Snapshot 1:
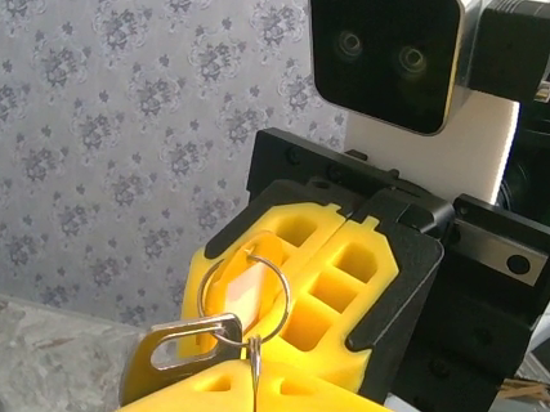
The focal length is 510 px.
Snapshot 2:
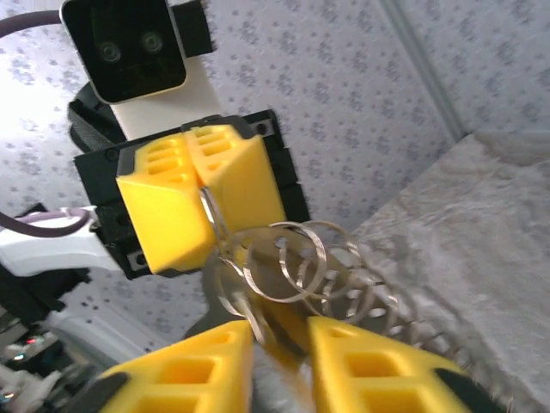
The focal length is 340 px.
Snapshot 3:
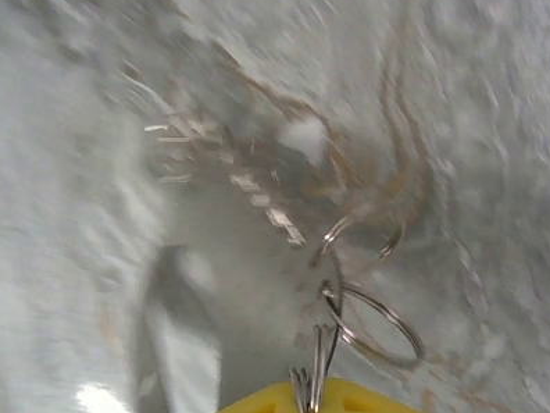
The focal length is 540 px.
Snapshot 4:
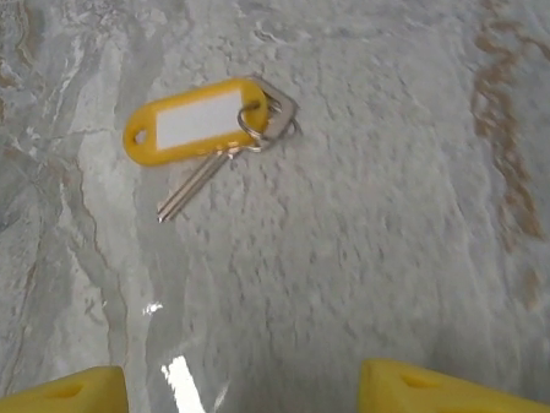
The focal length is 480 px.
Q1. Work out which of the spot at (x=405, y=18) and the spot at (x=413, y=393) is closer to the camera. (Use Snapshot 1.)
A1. the spot at (x=405, y=18)

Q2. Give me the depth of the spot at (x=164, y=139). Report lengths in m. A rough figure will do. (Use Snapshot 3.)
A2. 0.24m

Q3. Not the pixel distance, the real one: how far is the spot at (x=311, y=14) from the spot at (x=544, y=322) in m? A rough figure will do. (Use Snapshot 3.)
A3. 0.15m

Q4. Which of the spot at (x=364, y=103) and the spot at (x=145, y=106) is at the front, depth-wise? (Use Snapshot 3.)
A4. the spot at (x=364, y=103)

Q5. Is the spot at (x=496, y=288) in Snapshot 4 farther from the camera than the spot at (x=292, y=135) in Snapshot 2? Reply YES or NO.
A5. NO

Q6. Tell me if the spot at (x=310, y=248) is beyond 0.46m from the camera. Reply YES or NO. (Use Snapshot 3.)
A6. NO

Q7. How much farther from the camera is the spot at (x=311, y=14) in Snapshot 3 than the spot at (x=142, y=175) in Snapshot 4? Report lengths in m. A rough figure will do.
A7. 0.08m

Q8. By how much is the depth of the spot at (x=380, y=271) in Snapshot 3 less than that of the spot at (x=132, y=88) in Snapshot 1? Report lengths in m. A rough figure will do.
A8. 0.41m

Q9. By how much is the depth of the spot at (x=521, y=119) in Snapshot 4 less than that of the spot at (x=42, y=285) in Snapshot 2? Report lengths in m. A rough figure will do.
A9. 0.28m

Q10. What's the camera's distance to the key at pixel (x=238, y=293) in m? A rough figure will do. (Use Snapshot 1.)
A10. 0.12m

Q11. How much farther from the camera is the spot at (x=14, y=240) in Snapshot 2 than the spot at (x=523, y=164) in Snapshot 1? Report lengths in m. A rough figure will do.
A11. 0.12m

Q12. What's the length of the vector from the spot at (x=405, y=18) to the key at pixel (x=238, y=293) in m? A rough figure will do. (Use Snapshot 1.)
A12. 0.08m

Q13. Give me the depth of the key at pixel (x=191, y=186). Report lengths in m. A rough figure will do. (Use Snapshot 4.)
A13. 0.14m

